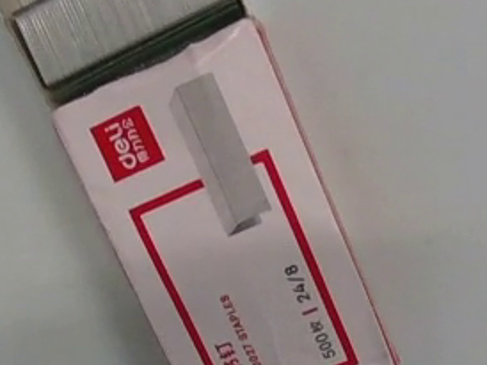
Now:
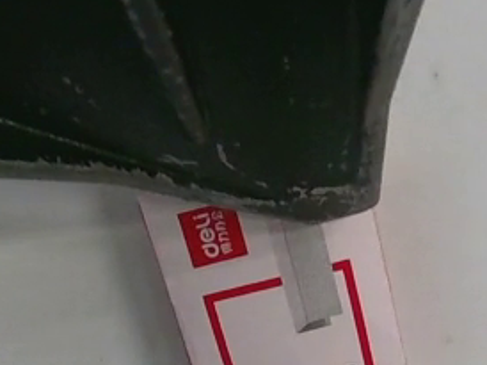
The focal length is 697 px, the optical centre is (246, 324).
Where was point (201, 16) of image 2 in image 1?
moved
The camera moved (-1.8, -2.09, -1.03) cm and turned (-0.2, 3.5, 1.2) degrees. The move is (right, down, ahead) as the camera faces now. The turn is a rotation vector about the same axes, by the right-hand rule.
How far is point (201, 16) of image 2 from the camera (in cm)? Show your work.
In image 1: it moved, so can't triangulate
Estimated depth ≈ 5.9 cm
